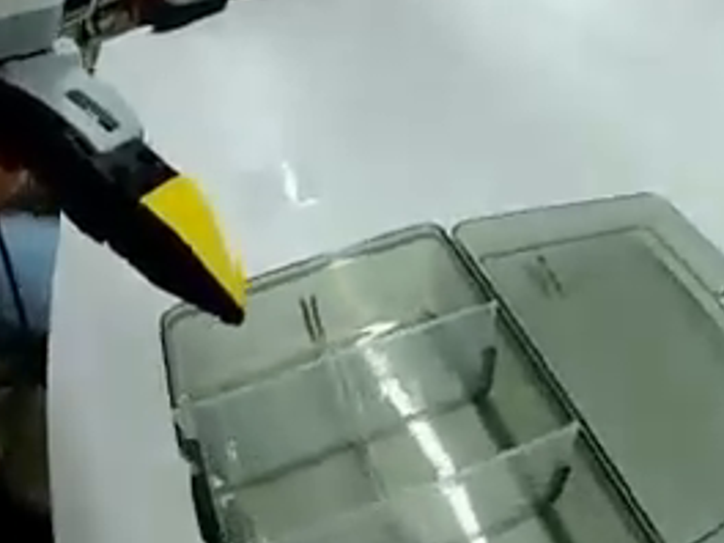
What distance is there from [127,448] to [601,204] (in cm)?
24.3

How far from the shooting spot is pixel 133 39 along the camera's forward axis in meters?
0.672

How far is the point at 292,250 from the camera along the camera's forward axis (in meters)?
0.308

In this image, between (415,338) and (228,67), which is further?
(228,67)

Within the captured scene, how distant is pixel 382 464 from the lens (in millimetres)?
209

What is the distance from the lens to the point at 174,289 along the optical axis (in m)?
0.173

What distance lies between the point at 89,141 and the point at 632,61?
1.551 feet

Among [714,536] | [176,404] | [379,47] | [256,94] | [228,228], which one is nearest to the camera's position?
[714,536]

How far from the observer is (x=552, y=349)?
8.23 inches

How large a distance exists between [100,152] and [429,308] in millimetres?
152

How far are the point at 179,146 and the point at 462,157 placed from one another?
20.8 cm

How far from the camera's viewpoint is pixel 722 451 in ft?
0.560

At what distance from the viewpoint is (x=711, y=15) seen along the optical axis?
62.0 centimetres

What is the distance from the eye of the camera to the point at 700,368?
202mm

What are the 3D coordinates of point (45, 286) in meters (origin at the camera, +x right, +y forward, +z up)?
(-0.445, 0.729, 0.000)

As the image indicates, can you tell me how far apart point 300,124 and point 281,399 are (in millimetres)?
270

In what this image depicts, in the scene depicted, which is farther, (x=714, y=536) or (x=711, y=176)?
(x=711, y=176)

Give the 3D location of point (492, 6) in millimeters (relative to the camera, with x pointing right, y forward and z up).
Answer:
(132, 596, 304)

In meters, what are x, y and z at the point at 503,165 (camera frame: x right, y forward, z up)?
(0.085, 0.348, 0.067)

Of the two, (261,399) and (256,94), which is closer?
(261,399)

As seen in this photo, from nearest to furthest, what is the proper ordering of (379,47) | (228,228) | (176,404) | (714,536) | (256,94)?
1. (714,536)
2. (176,404)
3. (228,228)
4. (256,94)
5. (379,47)

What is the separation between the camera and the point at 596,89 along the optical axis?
1.403ft

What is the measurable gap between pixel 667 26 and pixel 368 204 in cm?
48.0
